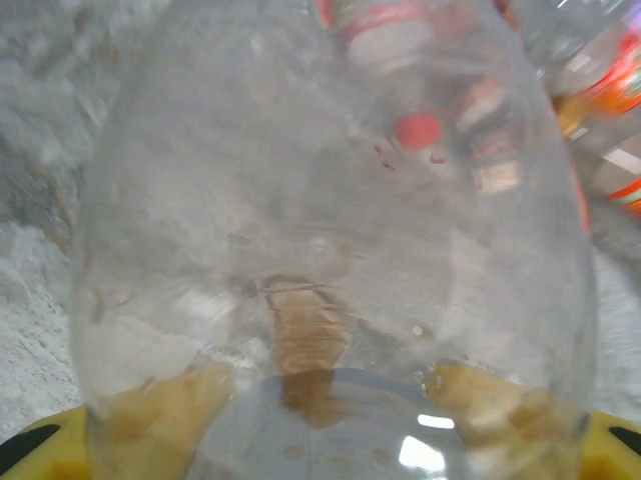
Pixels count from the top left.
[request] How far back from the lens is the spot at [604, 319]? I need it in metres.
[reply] 0.308 metres.
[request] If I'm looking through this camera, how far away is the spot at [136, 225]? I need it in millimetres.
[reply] 245 millimetres.
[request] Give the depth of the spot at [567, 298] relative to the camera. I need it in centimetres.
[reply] 30.5 centimetres.
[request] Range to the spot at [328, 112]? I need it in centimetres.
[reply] 28.5 centimetres.
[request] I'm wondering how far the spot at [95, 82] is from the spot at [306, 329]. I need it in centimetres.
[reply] 21.2 centimetres.
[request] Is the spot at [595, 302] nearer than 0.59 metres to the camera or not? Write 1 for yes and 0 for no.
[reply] 1
